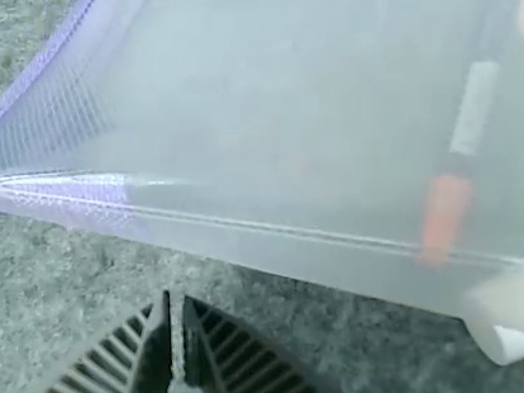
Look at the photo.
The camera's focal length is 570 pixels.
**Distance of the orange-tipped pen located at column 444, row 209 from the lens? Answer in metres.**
0.160 metres

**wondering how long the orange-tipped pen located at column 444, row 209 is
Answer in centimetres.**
2.6 centimetres

